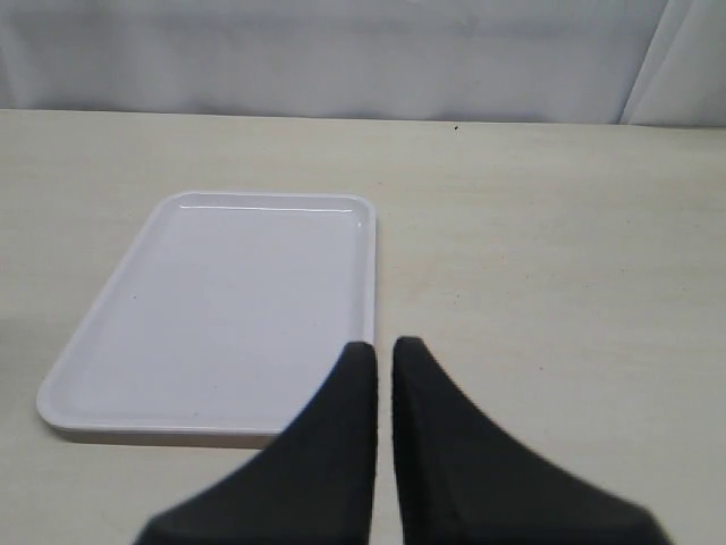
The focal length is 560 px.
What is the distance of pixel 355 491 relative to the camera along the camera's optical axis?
0.201 feet

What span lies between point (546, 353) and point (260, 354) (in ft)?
0.64

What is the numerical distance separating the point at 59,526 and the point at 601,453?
0.960ft

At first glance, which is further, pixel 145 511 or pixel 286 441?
pixel 145 511

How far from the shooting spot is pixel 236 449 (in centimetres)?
32.2

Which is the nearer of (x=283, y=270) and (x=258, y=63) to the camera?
(x=283, y=270)

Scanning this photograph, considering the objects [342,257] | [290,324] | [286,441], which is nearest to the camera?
[286,441]

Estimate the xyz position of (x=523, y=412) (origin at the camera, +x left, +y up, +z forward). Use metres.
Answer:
(-0.099, -0.100, 0.345)

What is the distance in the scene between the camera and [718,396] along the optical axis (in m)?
0.36

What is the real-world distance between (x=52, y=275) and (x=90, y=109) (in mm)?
358

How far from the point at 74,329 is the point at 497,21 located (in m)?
0.53

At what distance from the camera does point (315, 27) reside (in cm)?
64.4

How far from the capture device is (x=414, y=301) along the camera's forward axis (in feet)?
1.40

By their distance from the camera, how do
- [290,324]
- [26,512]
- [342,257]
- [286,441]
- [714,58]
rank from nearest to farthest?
[286,441], [26,512], [290,324], [342,257], [714,58]

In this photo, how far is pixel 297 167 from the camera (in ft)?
1.97

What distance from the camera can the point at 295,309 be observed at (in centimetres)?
41.3

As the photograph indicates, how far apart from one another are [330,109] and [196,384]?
44.2 cm

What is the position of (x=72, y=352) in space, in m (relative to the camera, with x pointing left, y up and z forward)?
(0.186, -0.066, 0.363)

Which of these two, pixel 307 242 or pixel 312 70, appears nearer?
pixel 307 242

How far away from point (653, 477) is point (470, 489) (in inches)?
12.14

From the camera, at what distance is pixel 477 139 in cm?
66.9

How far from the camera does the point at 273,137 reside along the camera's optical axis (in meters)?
0.66

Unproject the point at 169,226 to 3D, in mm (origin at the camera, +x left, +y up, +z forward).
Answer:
(170, 21, 497)
